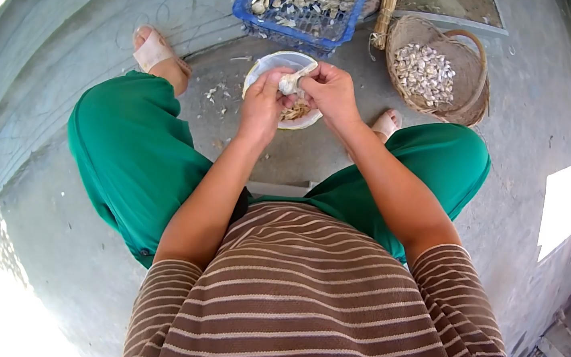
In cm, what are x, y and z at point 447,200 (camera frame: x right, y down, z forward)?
(26.3, 3.1, 34.1)

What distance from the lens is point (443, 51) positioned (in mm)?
712

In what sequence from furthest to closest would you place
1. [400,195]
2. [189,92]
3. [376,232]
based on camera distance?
[189,92] → [376,232] → [400,195]

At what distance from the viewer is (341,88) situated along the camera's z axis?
1.108 ft

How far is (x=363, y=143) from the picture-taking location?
0.338 metres

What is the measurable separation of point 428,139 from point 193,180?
398 millimetres

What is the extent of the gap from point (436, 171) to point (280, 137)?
1.776 ft

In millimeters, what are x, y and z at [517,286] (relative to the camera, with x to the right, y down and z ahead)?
(1698, 769, 1088)

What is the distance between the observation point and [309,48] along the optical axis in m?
0.583

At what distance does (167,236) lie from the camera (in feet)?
1.040

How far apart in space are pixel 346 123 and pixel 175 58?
0.517 meters

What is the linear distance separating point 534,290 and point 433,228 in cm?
224.9

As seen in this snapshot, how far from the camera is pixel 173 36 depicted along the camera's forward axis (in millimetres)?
575

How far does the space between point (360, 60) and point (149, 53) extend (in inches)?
25.54

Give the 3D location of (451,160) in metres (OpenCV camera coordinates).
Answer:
(0.266, -0.036, 0.337)

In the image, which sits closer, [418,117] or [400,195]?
[400,195]

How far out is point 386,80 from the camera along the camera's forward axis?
770mm

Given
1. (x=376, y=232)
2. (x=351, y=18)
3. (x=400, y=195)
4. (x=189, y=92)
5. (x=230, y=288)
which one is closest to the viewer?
(x=230, y=288)

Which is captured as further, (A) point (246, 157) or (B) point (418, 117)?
(B) point (418, 117)

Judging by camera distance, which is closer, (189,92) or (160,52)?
(160,52)

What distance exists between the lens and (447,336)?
0.525 ft

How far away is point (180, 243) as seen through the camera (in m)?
0.307

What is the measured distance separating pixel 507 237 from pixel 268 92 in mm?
1526
